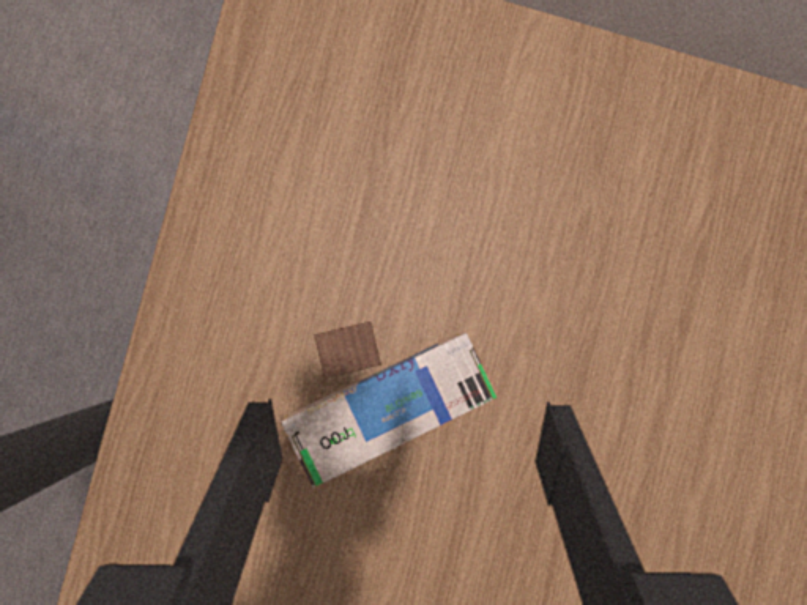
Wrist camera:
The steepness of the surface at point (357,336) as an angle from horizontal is 0°.
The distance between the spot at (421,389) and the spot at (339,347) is 92 millimeters.
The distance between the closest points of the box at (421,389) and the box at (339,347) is 6 millimeters.
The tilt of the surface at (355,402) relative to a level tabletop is 0°.
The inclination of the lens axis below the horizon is 87°.
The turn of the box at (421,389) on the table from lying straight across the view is 25°.
